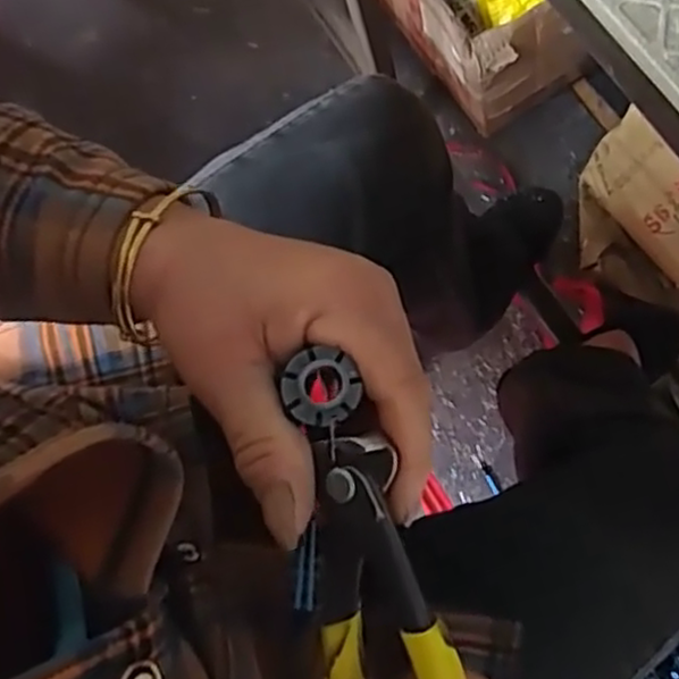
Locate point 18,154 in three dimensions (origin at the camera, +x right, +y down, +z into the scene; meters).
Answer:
(-0.112, -0.069, 0.288)

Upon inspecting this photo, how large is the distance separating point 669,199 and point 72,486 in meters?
0.76

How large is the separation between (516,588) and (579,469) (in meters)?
0.08

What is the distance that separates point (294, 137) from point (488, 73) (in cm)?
49.5

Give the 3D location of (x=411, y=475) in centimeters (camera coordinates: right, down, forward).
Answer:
(2.4, 4.1, 23.2)

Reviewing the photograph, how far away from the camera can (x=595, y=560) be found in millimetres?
407

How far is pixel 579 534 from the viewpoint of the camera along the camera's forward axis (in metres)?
0.42

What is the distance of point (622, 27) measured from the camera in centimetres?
25.8

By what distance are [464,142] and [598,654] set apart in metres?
0.81

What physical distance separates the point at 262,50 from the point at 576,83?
0.49 m

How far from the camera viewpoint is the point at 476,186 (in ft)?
3.42

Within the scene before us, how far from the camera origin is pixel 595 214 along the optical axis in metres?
1.00

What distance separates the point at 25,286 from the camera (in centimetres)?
29.5

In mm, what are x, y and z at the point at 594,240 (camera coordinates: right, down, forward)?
(361, -141, 978)

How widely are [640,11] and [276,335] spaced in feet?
0.60

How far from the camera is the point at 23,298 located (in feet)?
0.99

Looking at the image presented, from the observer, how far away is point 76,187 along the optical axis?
0.28 m

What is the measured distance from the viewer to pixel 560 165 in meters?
1.06
